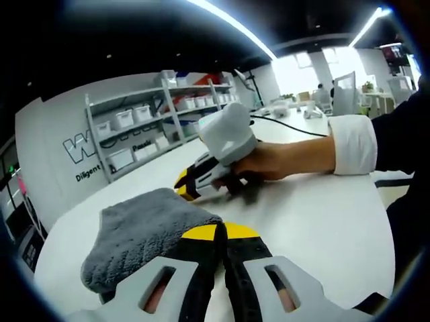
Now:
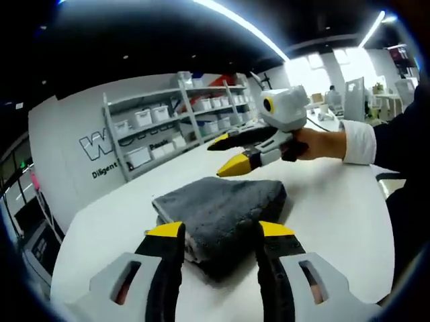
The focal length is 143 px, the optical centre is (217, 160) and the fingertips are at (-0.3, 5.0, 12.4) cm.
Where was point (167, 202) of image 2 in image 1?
[110, 215]
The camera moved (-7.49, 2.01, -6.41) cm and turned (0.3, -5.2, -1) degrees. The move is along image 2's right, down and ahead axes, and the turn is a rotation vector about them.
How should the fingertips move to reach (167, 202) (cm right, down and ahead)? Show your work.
Match in image 1: (110, 215)
Lens distortion: too large to triangulate
Depth by eye ~ 22.8 cm
Right of the camera ~ -8.7 cm
Down from the camera ~ 7.2 cm
From the fingertips = (right, down, depth) - fingertips = (-8.7, 7.2, 22.8) - (-0.3, 5.0, 12.4) = (-8.4, 2.2, 10.4) cm
If I closed now, would that point be between the fingertips? no
